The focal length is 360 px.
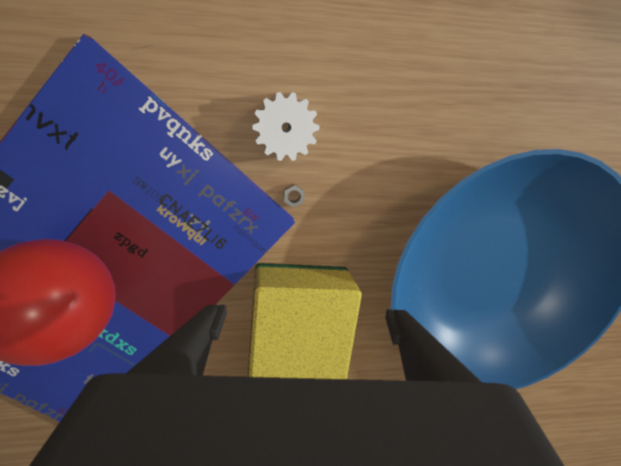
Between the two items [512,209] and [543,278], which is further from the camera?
[543,278]

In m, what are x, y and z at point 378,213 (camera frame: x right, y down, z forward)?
(0.048, -0.014, 0.255)

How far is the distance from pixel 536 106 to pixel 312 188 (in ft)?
0.53

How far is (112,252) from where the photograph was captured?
227 mm

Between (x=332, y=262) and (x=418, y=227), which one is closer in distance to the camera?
(x=418, y=227)

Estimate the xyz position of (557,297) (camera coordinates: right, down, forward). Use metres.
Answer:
(0.196, 0.051, 0.287)

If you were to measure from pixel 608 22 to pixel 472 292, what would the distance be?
7.91 inches

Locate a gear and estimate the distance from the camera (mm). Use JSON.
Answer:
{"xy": [282, 115], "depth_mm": 204}

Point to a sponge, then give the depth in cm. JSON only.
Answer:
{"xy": [303, 321], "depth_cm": 22.9}

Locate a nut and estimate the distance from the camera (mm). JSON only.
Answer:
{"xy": [297, 201], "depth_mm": 238}

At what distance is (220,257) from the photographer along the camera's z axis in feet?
0.78

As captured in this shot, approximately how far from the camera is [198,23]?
202 mm

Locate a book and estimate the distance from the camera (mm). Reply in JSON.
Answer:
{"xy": [126, 210], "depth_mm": 220}

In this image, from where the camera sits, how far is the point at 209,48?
0.678 ft

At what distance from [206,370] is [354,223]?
15.9cm

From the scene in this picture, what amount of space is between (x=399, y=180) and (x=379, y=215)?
1.07 inches

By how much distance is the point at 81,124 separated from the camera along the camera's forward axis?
0.20 meters

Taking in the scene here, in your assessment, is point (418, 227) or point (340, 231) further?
point (340, 231)

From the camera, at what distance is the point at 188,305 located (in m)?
0.25

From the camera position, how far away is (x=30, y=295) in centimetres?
16.8

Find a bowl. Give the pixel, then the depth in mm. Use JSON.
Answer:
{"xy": [518, 265], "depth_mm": 282}

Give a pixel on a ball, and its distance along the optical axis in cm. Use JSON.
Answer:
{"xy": [51, 301], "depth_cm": 17.2}

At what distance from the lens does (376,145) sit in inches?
9.40
